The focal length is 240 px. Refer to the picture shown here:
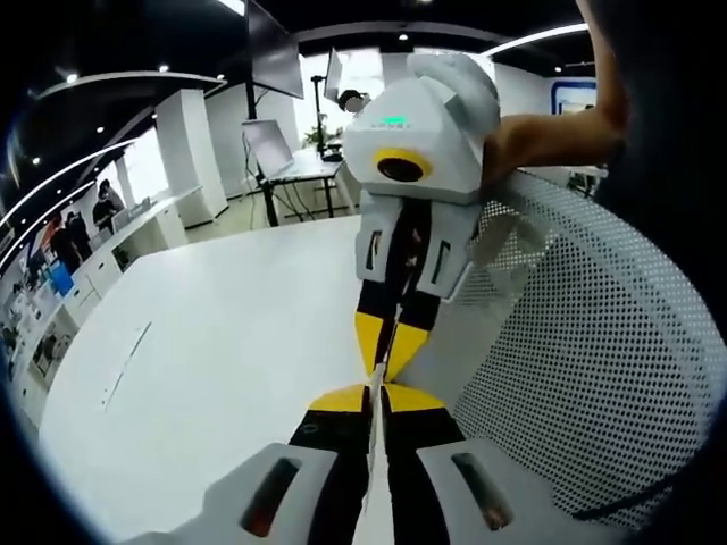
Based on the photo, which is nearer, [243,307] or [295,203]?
[243,307]

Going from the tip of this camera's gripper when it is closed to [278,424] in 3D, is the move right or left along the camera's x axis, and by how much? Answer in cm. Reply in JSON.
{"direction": "left", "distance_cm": 11.5}

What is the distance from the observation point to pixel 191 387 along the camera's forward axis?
0.927 feet

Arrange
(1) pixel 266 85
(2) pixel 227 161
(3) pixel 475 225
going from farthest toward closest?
(2) pixel 227 161 → (1) pixel 266 85 → (3) pixel 475 225

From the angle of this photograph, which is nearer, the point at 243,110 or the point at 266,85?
the point at 266,85

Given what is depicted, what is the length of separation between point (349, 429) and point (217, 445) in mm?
302

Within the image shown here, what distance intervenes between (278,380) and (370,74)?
4.368 metres

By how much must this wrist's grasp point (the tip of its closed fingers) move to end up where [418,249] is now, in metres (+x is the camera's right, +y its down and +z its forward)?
(0.036, -0.067, 0.041)

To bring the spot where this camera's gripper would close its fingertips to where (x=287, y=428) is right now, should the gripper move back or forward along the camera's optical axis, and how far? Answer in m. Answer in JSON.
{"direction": "forward", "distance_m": 0.119}

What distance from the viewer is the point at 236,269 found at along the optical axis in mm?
571

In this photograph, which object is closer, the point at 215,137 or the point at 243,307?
the point at 243,307

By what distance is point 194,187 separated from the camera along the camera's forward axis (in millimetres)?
3162

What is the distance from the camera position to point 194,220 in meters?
3.454

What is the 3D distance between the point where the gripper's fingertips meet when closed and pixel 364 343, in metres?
0.033

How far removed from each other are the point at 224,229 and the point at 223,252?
2985 mm

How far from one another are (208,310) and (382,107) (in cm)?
53.6

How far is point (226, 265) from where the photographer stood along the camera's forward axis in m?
0.599

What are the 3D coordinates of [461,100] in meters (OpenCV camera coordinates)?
(0.036, -0.069, 0.072)

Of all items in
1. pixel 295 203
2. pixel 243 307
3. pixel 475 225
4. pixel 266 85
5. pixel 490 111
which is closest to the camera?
pixel 490 111

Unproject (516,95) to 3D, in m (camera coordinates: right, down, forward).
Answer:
(2.452, -2.989, 2.641)

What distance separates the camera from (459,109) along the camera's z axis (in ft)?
0.241

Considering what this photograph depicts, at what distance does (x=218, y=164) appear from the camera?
3.846m

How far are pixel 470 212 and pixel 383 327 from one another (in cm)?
8.9

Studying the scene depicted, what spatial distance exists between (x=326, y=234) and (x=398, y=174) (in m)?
0.593

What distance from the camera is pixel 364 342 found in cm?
15.7

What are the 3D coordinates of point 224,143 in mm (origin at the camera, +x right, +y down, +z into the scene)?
(-2932, -2603, 3645)

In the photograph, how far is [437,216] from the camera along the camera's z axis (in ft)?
0.445
